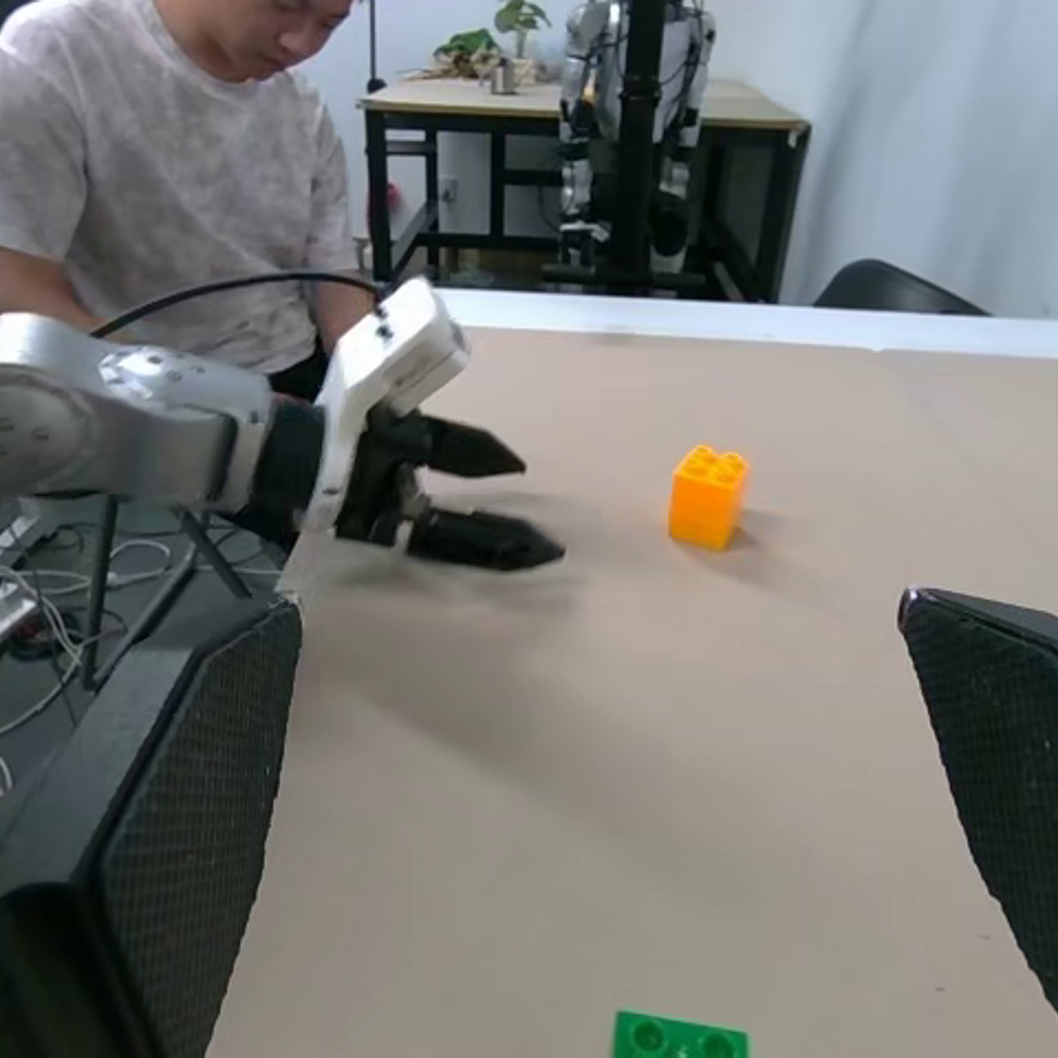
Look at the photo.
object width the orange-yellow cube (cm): 3.5
